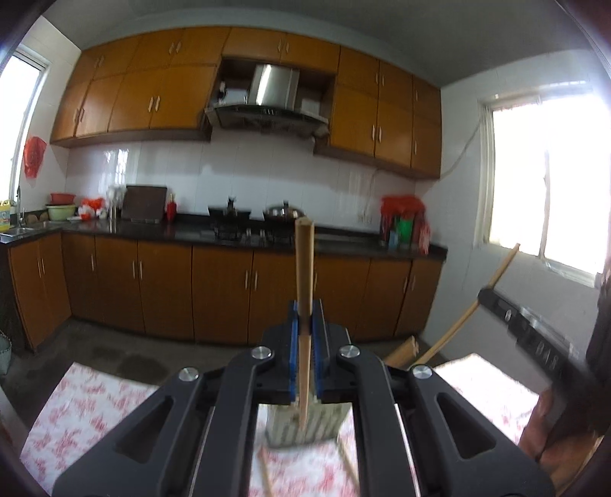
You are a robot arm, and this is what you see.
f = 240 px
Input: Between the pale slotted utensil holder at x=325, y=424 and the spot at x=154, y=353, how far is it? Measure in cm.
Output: approximately 140.0 centimetres
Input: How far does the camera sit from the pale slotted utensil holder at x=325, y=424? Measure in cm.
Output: approximately 30.3 centimetres
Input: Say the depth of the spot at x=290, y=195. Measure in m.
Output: approximately 1.902 metres
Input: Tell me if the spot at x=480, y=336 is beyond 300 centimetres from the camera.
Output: no
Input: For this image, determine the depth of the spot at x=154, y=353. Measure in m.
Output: approximately 1.193 metres
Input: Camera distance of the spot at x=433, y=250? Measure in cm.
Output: approximately 181.8 centimetres
